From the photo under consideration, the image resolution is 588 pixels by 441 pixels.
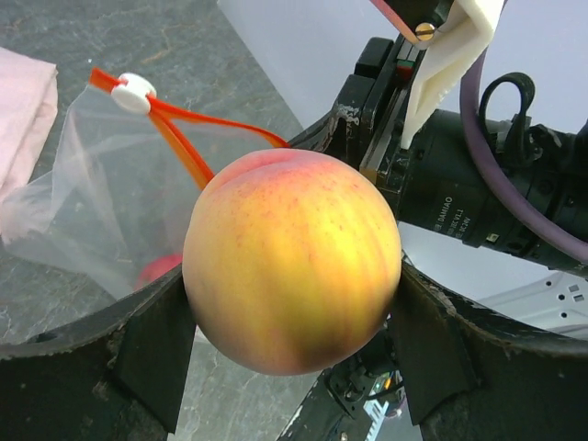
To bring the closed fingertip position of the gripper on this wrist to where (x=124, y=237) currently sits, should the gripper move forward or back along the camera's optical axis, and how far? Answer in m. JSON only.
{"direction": "forward", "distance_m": 0.254}

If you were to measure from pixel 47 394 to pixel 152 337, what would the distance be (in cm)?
3.8

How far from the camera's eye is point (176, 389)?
111 mm

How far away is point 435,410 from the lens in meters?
0.09

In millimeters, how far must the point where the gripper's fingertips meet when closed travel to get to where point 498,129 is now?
103

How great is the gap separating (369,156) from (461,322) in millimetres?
71

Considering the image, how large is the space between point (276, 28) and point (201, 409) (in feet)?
2.37

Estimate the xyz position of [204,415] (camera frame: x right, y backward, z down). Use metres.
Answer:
(-0.102, -0.379, 0.209)

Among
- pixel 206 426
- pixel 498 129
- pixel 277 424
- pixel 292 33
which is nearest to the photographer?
pixel 498 129

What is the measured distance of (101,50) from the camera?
1.651ft

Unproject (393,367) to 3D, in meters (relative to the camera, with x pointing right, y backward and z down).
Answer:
(0.139, -0.528, 0.219)

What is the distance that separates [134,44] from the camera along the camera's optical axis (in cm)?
55.1

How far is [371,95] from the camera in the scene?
136 millimetres

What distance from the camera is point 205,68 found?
643 millimetres

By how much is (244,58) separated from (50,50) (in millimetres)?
380

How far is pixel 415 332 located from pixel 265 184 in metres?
0.06

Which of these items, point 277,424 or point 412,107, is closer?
point 412,107

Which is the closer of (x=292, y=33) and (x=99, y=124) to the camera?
(x=99, y=124)

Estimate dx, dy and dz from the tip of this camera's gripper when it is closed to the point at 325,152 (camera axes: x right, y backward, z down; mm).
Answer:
(14, -14, -50)

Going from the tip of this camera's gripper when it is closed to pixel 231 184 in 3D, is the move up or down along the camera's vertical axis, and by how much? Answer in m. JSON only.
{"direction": "up", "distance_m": 0.030}

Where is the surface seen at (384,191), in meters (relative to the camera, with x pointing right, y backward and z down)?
(0.032, -0.137, -0.011)

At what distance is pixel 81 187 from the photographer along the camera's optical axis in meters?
0.39

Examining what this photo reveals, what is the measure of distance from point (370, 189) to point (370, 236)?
0.02 metres

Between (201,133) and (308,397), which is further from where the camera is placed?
(201,133)

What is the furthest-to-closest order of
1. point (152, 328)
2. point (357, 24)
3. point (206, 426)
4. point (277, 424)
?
point (357, 24)
point (277, 424)
point (206, 426)
point (152, 328)

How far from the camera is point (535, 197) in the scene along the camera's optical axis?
14.2 centimetres

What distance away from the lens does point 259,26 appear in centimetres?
77.8
